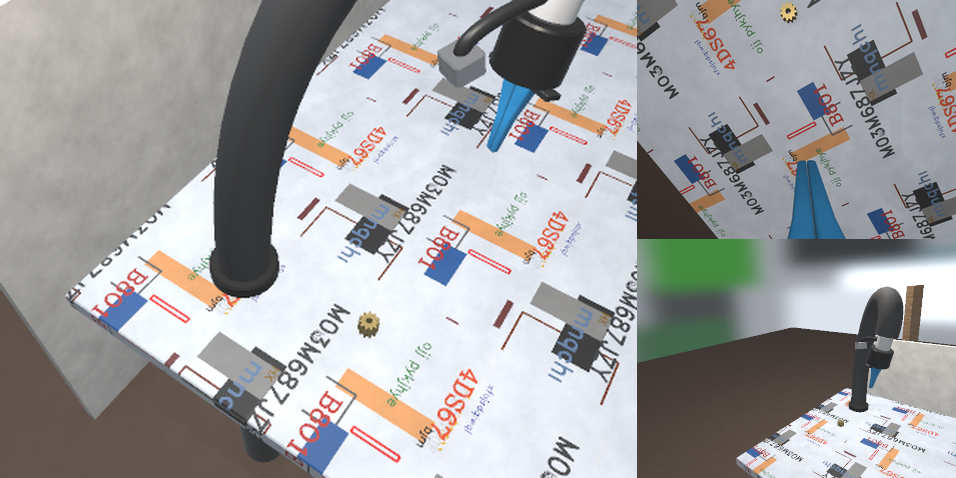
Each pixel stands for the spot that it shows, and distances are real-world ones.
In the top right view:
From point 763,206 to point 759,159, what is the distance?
11.6cm

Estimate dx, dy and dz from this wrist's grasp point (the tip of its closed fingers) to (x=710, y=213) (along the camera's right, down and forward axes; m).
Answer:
(-0.202, 0.182, 0.298)

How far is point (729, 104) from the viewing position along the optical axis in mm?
353

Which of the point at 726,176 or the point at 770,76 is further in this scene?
the point at 726,176

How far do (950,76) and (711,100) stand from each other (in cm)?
41.9

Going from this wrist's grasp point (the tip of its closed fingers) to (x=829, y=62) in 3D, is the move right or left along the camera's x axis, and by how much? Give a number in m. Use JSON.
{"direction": "right", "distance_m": 0.050}

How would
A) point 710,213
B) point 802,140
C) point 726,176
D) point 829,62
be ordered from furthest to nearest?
1. point 710,213
2. point 726,176
3. point 802,140
4. point 829,62

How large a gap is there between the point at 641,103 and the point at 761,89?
239 mm

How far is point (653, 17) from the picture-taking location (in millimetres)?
319

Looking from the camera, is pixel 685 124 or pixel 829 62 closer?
pixel 829 62

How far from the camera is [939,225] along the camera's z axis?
0.397 meters

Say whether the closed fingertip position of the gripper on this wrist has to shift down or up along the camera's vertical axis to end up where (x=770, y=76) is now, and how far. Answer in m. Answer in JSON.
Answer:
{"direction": "up", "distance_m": 0.107}

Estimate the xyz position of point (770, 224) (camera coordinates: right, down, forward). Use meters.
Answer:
(-0.058, 0.238, 0.426)

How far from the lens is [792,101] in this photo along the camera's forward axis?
0.344m

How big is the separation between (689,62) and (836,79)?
26.1 centimetres

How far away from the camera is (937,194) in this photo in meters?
0.376

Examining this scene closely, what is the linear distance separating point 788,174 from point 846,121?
0.514 feet

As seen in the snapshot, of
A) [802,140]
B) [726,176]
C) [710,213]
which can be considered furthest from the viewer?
[710,213]

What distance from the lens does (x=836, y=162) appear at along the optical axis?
1.221ft

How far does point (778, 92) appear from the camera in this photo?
0.341 metres

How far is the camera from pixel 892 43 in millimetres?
305

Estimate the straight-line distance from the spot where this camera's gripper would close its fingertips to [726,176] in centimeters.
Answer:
32.3

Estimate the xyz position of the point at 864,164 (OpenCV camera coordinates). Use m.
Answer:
(0.133, 0.087, 0.369)

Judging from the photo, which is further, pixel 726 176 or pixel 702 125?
pixel 726 176

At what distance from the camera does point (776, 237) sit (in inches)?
17.15

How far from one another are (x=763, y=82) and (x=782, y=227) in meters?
0.322

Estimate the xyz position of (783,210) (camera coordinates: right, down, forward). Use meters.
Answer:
(-0.029, 0.199, 0.413)
